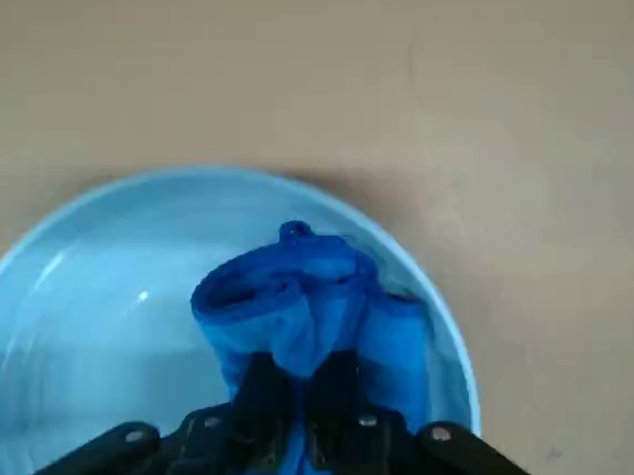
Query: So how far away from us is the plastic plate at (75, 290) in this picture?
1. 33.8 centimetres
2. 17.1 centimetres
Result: 2.
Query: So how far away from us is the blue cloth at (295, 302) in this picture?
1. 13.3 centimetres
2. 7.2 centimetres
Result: 1.
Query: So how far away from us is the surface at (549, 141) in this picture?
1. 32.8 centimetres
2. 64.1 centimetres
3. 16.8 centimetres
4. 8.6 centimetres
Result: 3.
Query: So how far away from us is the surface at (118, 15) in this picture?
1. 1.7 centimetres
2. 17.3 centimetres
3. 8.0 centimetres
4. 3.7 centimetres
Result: 2.
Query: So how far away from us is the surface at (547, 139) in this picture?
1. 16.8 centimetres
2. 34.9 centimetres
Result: 1.
